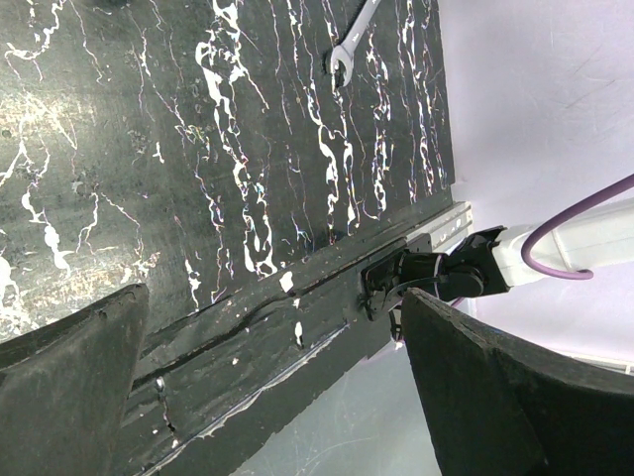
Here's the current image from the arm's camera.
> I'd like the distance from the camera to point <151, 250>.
31.5 cm
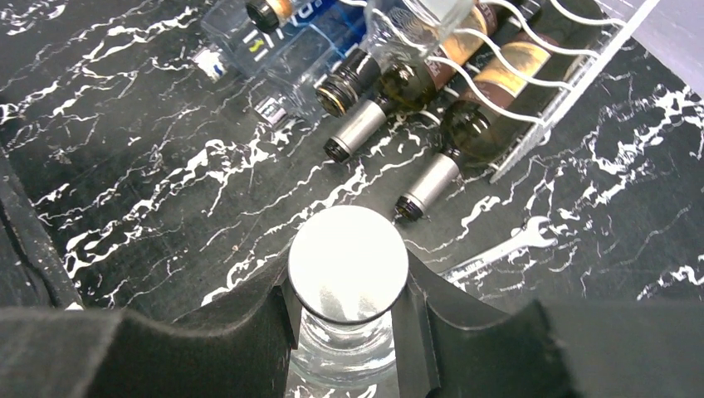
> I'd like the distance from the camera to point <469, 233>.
38.7 cm
